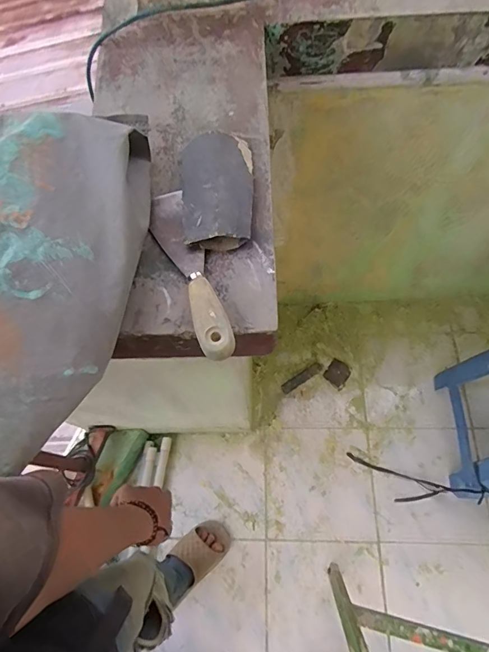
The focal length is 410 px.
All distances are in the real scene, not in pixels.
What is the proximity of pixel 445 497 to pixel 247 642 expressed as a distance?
62.5 centimetres

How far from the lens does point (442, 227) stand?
3.366 feet

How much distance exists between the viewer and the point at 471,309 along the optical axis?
4.228 ft

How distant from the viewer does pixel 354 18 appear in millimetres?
562

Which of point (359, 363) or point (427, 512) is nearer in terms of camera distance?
point (427, 512)

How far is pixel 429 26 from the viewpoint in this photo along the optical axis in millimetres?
570

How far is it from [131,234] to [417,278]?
1063 mm

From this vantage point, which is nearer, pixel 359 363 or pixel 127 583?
pixel 127 583

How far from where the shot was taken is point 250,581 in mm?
1069

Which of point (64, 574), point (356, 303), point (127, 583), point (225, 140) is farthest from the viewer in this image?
point (356, 303)

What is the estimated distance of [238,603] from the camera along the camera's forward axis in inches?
41.55

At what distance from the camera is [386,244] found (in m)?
1.094

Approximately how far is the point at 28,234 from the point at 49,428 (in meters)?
0.159

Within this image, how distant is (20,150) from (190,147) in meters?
0.175

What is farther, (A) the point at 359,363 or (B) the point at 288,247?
(A) the point at 359,363

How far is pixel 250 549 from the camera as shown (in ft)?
3.617

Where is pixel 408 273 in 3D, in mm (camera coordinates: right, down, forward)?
(480, -153, 1210)

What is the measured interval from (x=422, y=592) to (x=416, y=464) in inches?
12.16

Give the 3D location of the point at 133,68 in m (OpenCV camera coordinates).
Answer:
(-0.143, -0.331, 0.533)

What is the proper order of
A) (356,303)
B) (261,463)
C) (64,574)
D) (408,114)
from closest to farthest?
(64,574) → (408,114) → (261,463) → (356,303)

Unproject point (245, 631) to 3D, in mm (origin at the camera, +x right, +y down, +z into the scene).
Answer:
(3, 757, 1026)

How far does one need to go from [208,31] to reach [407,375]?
3.404 feet

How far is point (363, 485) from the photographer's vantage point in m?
1.158
